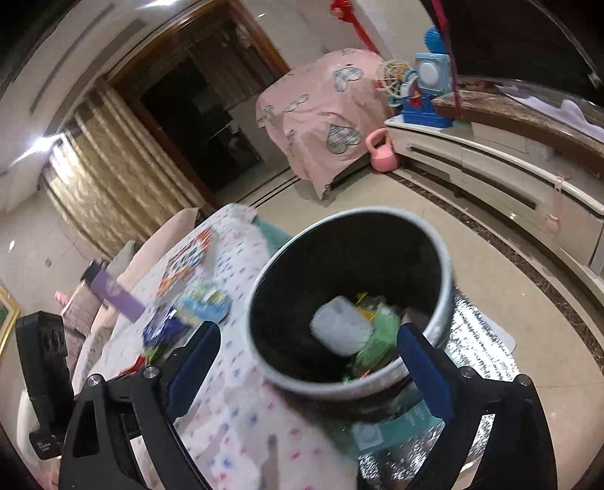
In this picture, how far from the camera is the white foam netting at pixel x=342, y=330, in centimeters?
Around 27.3 cm
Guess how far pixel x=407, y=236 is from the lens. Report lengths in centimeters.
Around 22.2 cm
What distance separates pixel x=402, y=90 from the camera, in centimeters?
Around 87.7 cm
